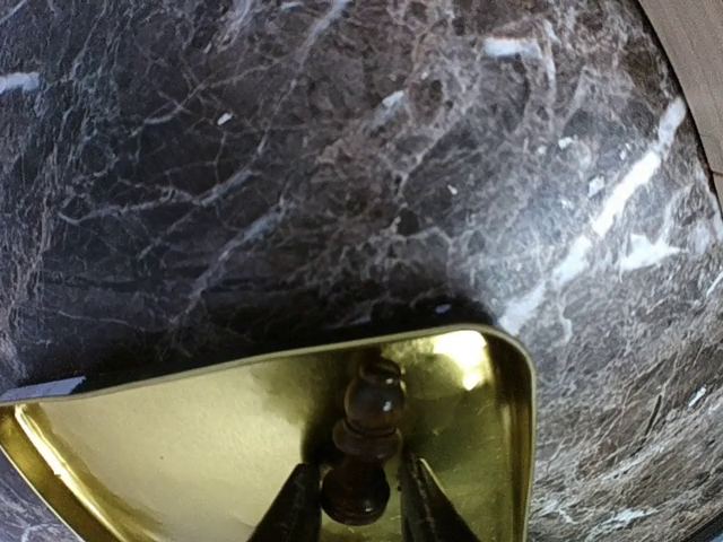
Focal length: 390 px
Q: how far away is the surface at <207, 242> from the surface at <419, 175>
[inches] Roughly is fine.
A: 2 in
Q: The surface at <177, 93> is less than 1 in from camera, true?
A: no
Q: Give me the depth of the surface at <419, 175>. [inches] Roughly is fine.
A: 3 in
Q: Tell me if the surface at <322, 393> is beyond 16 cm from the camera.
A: no
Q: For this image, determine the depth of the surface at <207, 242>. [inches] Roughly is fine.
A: 3 in
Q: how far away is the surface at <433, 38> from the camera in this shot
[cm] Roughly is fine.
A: 6 cm
